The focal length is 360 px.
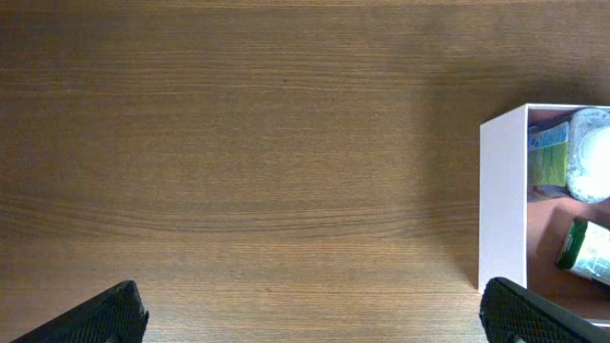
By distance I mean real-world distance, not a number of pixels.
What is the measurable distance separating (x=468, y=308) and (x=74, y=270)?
453 millimetres

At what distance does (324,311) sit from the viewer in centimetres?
39.5

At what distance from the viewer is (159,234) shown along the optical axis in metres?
0.417

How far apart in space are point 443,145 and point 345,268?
0.586ft

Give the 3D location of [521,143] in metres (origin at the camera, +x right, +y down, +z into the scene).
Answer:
(0.194, -0.025, 0.307)

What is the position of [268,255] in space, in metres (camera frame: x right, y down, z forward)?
(-0.041, 0.095, 0.406)

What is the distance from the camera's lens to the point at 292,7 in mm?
430

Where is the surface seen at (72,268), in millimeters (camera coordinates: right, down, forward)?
(-271, 113, 421)

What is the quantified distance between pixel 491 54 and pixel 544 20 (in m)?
0.077

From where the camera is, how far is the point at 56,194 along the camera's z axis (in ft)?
1.413

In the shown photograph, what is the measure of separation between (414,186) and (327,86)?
154mm

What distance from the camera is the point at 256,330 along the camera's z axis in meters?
0.399

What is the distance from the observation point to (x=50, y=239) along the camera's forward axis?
0.426m

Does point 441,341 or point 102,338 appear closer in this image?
point 102,338

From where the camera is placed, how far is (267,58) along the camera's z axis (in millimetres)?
426

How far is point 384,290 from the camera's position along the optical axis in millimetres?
392

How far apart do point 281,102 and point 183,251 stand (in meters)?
0.208

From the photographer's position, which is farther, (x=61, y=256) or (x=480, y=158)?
(x=61, y=256)

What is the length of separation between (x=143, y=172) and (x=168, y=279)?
0.128m

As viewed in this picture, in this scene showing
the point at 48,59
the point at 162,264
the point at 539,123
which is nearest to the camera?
the point at 539,123

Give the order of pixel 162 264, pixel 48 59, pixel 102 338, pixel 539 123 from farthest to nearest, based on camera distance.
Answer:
pixel 48 59 → pixel 162 264 → pixel 539 123 → pixel 102 338

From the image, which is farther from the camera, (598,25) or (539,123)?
(598,25)

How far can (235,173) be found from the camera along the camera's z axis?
1.367 feet
